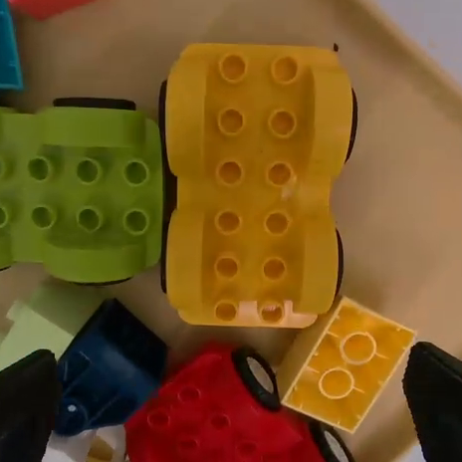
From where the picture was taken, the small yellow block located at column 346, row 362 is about 14.4 cm away.
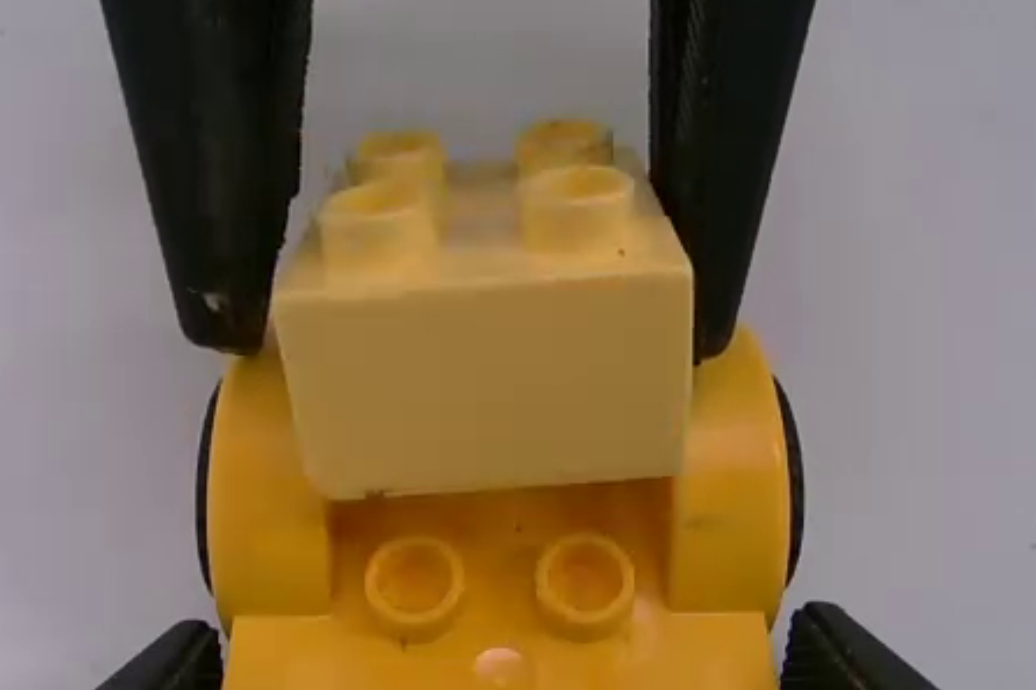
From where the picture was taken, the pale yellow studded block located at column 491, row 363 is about 7.5 cm away.
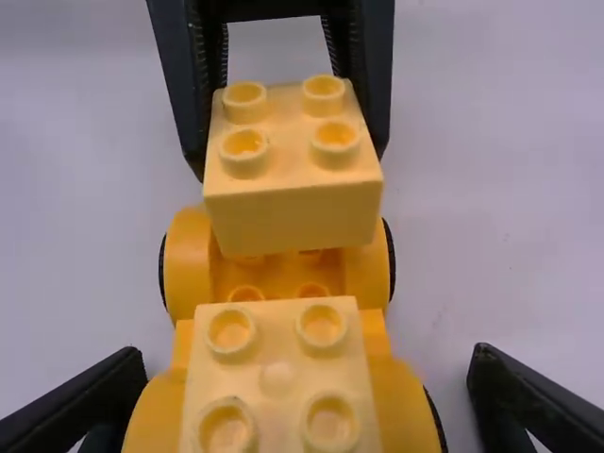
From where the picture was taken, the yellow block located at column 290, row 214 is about 7.0 cm away.
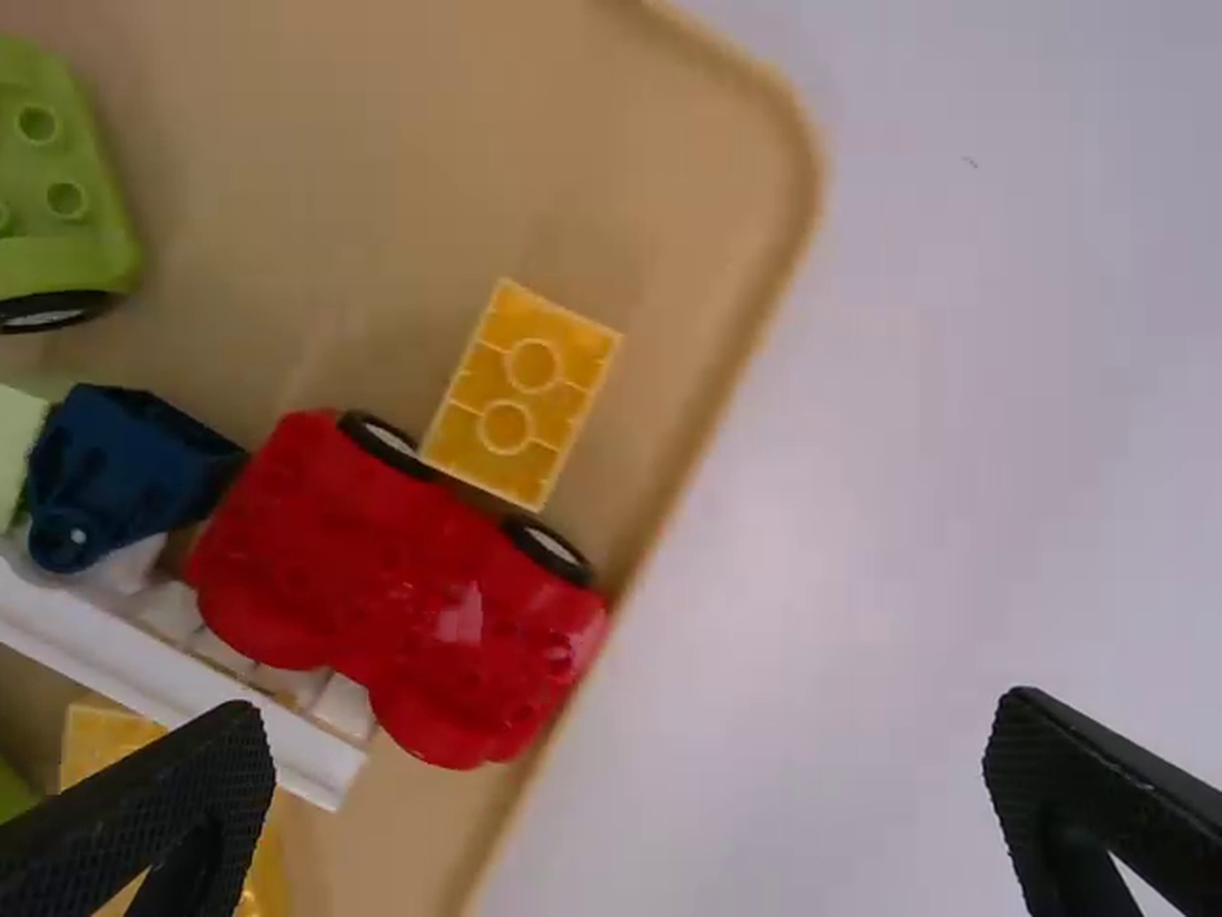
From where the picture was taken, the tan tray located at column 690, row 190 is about 19.9 cm away.
